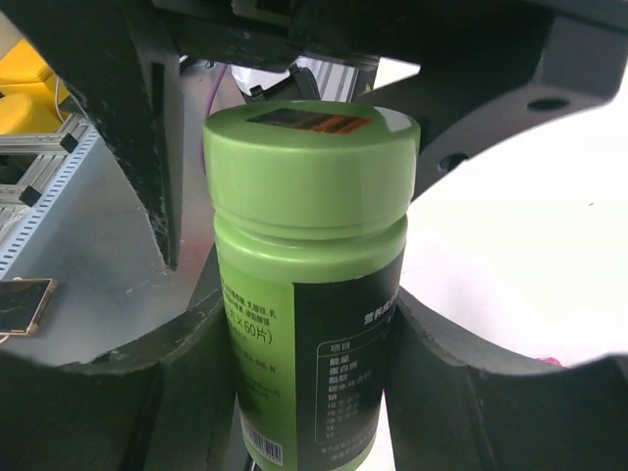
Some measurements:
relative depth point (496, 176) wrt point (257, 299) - 368 mm.
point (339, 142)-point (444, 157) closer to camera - Point (339, 142).
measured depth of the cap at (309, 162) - 72 mm.
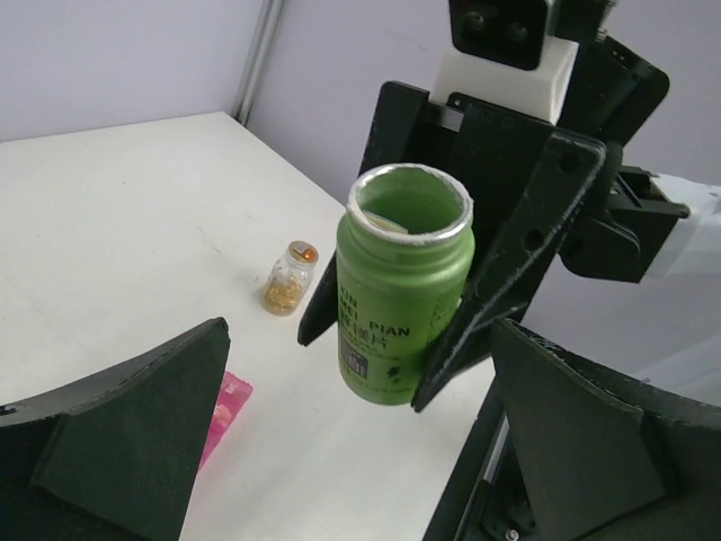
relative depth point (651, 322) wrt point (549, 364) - 602 mm.
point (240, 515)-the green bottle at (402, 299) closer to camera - The green bottle at (402, 299).
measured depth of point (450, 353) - 169 mm.
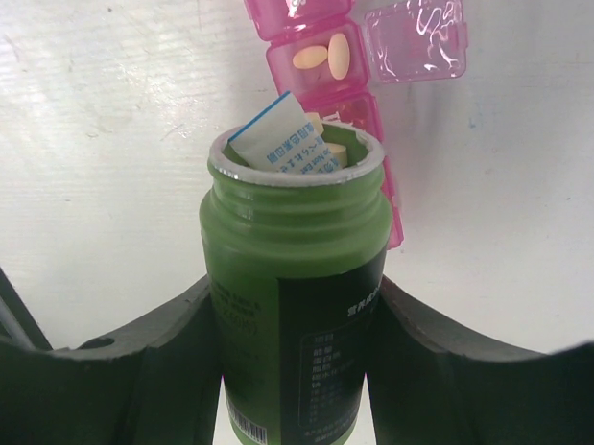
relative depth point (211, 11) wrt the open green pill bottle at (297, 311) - 78 mm.
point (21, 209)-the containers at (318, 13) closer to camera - The containers at (318, 13).
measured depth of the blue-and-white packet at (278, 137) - 101 mm.
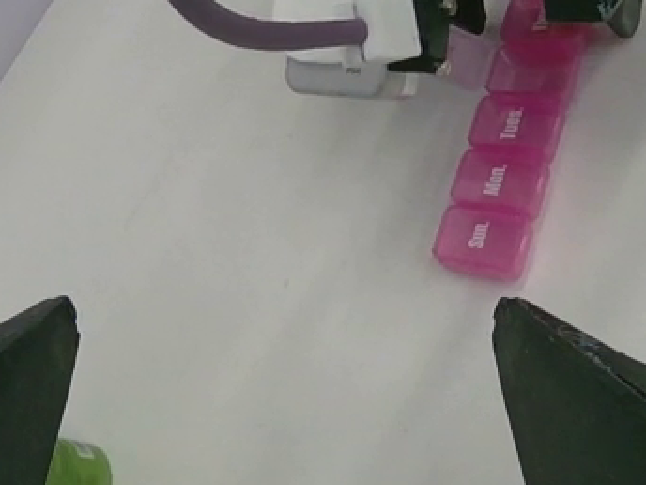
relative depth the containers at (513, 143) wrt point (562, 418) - 214 mm.
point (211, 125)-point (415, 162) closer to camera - Point (415, 162).
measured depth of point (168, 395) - 410 mm.
